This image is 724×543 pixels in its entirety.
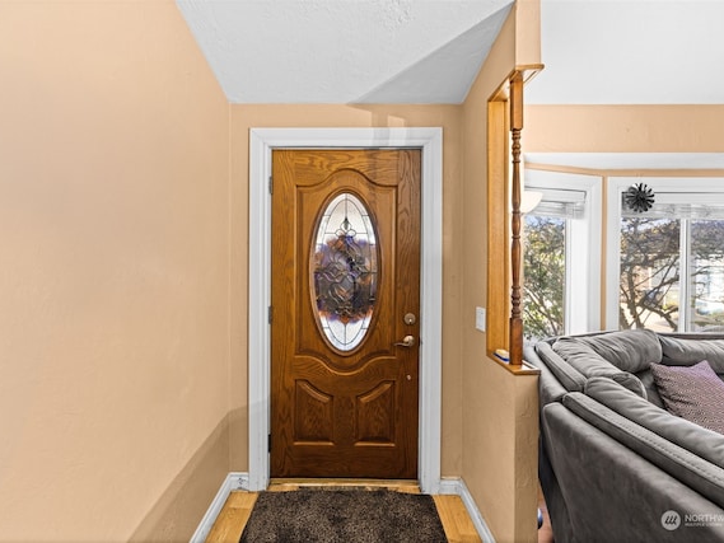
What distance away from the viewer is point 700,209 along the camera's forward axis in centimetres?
342

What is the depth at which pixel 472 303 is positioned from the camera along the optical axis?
2.20 m

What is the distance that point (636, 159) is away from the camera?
3047mm

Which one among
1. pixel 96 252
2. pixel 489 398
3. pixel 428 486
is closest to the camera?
pixel 96 252

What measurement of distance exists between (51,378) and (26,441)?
14 cm

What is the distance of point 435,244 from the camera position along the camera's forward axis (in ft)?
7.83

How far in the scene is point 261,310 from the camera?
2402mm

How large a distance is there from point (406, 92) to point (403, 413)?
1829mm

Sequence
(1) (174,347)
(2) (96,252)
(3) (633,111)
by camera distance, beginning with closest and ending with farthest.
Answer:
(2) (96,252), (1) (174,347), (3) (633,111)

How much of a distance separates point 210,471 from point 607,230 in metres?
3.19

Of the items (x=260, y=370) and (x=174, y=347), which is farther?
(x=260, y=370)

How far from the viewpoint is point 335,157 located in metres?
2.46

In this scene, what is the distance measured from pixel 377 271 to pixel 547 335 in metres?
1.62

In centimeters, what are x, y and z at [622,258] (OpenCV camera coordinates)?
(205, -10, 334)

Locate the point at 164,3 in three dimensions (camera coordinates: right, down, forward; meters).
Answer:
(-0.72, -0.97, 1.49)

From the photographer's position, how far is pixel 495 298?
191cm

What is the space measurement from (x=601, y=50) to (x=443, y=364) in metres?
1.87

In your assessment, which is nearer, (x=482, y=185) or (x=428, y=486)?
(x=482, y=185)

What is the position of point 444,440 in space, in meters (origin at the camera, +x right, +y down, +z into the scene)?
(0.47, 0.97, 2.41)

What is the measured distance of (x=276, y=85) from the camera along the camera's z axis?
7.26 feet

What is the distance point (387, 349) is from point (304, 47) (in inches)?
64.8

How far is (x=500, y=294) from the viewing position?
1.91 metres

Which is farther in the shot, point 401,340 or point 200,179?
point 401,340
